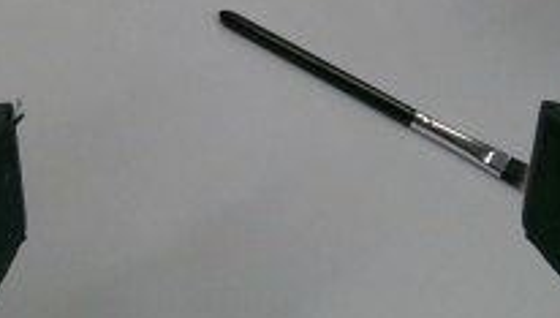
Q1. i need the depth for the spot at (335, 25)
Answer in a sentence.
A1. I'd say 29.3 cm.

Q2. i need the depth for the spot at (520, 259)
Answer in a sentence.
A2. I'd say 22.9 cm.

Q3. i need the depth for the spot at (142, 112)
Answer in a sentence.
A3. I'd say 23.5 cm.

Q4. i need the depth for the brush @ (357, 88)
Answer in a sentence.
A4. I'd say 26.1 cm.

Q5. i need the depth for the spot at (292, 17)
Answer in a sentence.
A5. I'd say 29.1 cm.

